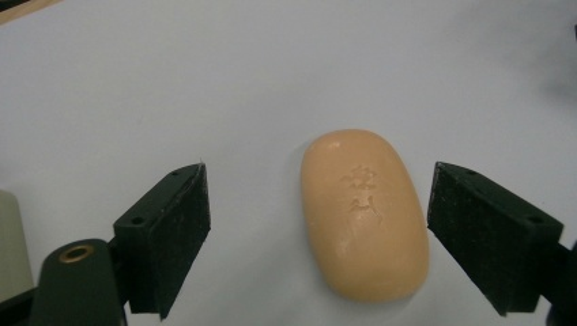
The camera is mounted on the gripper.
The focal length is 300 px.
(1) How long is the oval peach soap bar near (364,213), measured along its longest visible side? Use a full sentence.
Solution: The estimate for the length of the oval peach soap bar near (364,213) is 9 centimetres.
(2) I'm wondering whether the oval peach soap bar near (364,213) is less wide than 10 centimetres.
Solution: yes
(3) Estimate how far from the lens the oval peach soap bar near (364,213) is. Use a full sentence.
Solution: The estimated depth of the oval peach soap bar near (364,213) from the camera is 14 centimetres.
